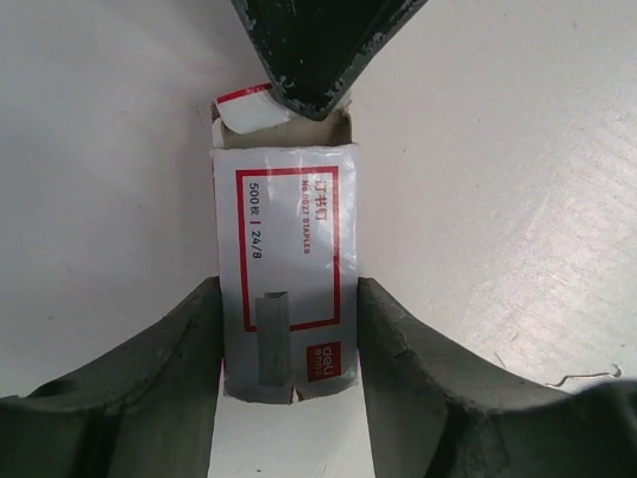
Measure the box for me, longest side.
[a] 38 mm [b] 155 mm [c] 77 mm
[c] 77 mm
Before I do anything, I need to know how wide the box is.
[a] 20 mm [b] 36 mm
[b] 36 mm
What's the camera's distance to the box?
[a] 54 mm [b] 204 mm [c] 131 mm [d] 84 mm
[c] 131 mm
